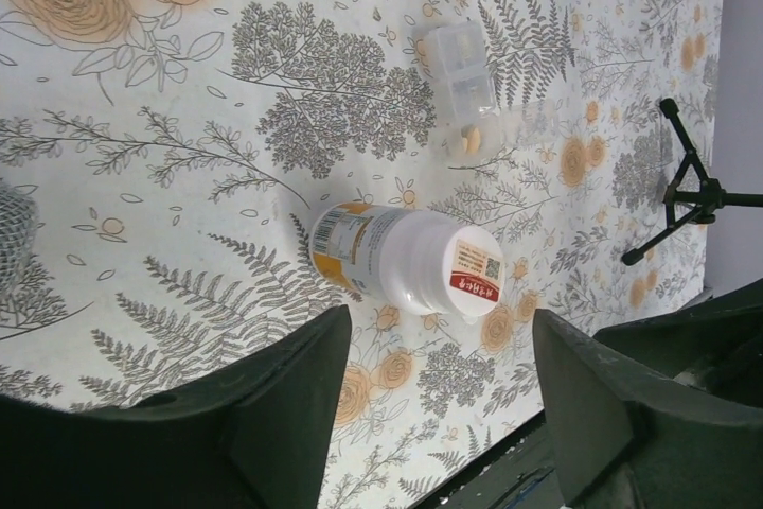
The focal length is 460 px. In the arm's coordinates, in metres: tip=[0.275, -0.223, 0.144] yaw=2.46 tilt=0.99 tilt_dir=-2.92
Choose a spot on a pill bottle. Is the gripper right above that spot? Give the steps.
Pill bottle: at (402, 255)
Where the gripper would land: (270, 265)
Error right in the picture ~ 0.023 m
Error up in the picture ~ 0.012 m
Picture right, in the arm's axes = (cos(yaw), sin(yaw)) = (cos(2.46), sin(2.46)) = (-0.777, 0.630)
Picture up, in the arm's axes = (-sin(yaw), cos(yaw)) = (-0.630, -0.777)
Move = error right * picture right + error up * picture up = 0.023 * (-0.777, 0.630) + 0.012 * (-0.630, -0.777) = (-0.025, 0.005) m
New position = tip + move = (0.275, -0.223) + (-0.025, 0.005) = (0.250, -0.218) m
Distance to move = sqrt((-0.025)**2 + 0.005**2) = 0.025 m
Lined up (within 0.02 m)? 0.025 >= 0.02, so no
